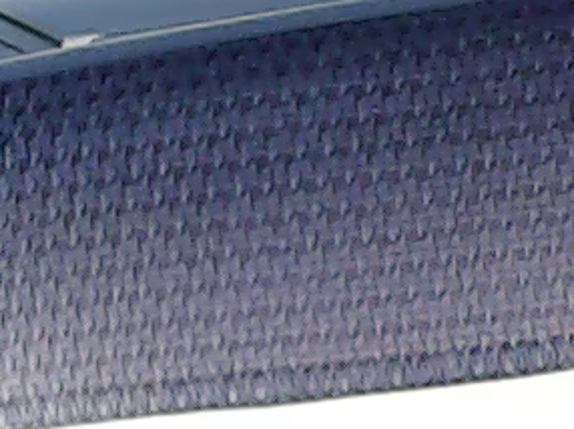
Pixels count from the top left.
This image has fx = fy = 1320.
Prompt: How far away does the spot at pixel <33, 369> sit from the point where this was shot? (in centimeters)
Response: 30.2

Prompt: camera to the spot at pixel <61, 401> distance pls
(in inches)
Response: 11.9

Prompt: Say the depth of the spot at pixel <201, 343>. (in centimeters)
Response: 29.6

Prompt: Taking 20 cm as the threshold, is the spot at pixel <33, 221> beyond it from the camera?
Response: Yep

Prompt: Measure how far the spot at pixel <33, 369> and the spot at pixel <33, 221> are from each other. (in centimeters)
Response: 3.4

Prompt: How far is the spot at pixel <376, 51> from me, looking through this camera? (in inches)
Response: 11.3

